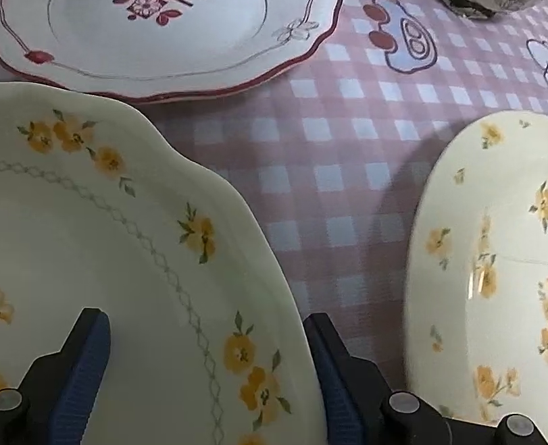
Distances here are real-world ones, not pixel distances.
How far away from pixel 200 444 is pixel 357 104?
0.162 metres

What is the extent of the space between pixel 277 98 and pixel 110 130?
92 mm

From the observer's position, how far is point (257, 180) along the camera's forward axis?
0.168 m

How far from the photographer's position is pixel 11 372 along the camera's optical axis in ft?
0.353

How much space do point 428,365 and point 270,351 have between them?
2.21 inches

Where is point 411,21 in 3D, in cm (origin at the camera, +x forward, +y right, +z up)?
(23.3, 9.2, 12.5)

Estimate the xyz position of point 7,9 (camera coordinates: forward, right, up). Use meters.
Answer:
(0.143, -0.118, 0.099)

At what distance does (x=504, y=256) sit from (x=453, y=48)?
0.454 feet

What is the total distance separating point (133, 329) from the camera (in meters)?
0.116

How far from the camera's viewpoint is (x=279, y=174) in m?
0.171

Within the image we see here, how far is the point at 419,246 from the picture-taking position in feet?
0.446

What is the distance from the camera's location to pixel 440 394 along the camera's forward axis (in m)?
0.118

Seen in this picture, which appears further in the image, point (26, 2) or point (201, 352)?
point (26, 2)

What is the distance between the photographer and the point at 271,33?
0.177 m

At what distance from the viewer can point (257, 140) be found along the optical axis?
0.175 meters

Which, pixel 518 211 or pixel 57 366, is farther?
pixel 518 211

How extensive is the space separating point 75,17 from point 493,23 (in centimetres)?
28.8

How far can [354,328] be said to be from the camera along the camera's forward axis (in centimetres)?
15.5

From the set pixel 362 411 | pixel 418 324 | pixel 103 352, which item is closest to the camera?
pixel 362 411

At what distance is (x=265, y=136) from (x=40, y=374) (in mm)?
131

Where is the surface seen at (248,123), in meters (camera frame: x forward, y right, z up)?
(0.177, -0.010, 0.043)

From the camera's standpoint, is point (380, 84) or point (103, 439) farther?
point (380, 84)

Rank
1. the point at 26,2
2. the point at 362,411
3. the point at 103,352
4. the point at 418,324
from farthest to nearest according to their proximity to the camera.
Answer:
the point at 26,2 > the point at 418,324 > the point at 103,352 > the point at 362,411
